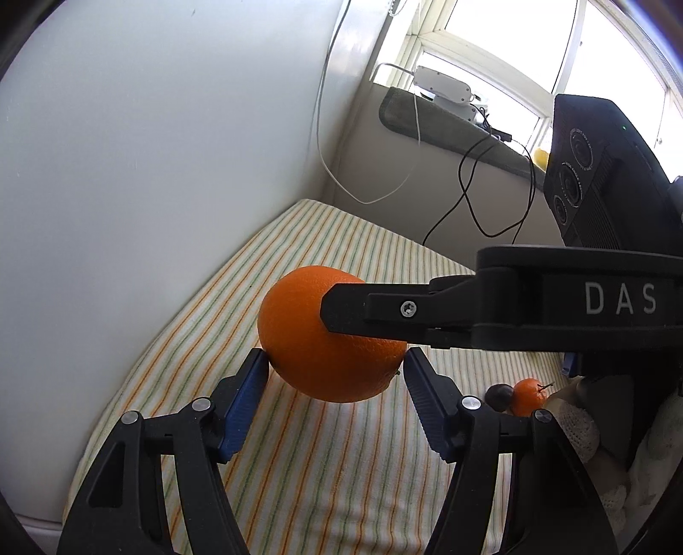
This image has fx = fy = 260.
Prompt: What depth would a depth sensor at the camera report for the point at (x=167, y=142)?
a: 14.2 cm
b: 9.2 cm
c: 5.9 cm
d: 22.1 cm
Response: b

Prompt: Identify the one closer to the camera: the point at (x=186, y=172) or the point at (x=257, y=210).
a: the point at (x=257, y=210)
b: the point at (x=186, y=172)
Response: b

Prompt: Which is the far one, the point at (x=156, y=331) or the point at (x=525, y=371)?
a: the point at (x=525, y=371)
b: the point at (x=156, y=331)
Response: a

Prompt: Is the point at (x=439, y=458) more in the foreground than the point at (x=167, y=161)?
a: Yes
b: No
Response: b

